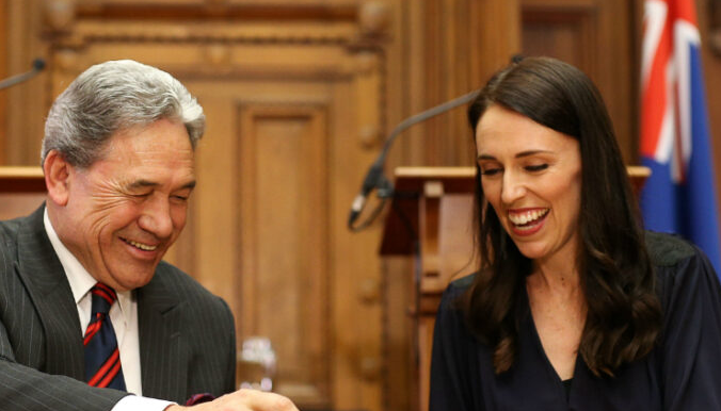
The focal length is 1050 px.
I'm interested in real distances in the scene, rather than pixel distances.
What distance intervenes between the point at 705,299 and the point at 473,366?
1.52ft

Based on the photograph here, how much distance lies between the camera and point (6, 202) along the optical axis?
3176 millimetres

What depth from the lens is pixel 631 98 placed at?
4.70 m

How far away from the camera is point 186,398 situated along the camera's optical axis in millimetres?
1937

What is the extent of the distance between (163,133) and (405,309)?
2.74m

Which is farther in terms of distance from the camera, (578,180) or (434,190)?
(434,190)

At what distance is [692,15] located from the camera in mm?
4195

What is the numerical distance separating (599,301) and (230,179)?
2769mm

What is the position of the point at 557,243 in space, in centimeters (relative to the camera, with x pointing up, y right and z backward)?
(-8, 39, -211)

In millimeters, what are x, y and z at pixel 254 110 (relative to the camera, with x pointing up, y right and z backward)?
(420, -467, -4641)

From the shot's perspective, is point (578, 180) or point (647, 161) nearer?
point (578, 180)

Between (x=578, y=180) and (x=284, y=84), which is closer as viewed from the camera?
(x=578, y=180)

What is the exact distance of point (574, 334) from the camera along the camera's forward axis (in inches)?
82.7

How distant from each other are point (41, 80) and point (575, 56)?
93.0 inches

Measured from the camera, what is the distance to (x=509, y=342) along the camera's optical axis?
2.08 meters

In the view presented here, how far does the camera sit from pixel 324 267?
4.55 meters

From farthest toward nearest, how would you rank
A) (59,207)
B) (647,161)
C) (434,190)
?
(647,161) > (434,190) > (59,207)

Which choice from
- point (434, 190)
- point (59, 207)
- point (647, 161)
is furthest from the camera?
point (647, 161)

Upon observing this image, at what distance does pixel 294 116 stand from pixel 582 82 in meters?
2.68

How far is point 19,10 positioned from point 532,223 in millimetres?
3132

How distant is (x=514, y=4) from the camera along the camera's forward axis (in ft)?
14.9

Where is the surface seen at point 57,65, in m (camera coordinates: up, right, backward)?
(0.61, -1.31, -4.54)

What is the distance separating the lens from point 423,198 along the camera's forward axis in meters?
3.11
